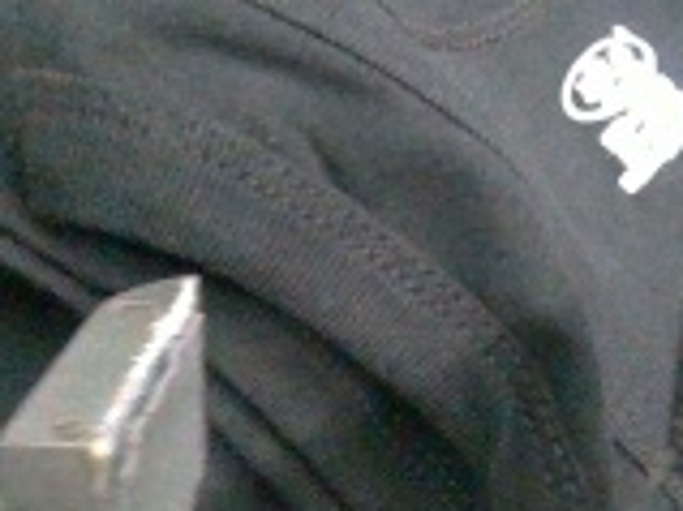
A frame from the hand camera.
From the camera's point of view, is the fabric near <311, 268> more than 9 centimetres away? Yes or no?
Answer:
yes
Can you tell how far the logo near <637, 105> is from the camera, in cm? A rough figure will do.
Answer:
16 centimetres
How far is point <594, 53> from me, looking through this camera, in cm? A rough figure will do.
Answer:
16 centimetres
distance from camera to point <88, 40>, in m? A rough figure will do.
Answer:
0.11 metres
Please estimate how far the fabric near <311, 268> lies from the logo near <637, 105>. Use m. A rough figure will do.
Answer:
0.08 metres
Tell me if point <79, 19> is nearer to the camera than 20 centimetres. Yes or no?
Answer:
yes
